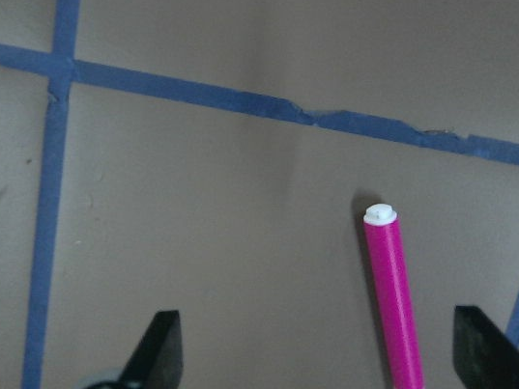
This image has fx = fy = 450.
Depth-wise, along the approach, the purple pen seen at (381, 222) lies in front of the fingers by 4 cm.
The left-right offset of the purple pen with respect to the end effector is 3 cm to the right.
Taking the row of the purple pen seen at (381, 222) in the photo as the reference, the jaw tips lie below it.
